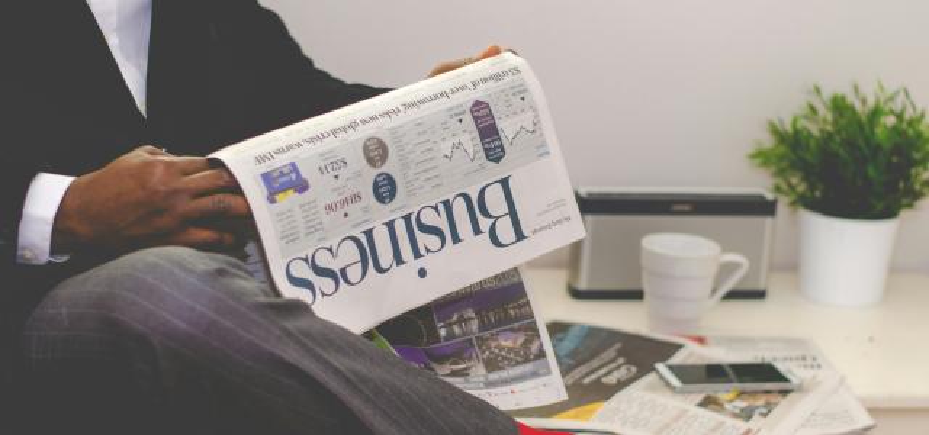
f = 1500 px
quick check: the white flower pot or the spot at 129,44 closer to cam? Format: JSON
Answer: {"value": "spot at 129,44"}
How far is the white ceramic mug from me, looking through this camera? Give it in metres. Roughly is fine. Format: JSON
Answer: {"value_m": 1.7}
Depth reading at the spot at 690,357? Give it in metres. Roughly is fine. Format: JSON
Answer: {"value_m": 1.6}
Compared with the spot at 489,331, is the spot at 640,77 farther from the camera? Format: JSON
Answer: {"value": true}
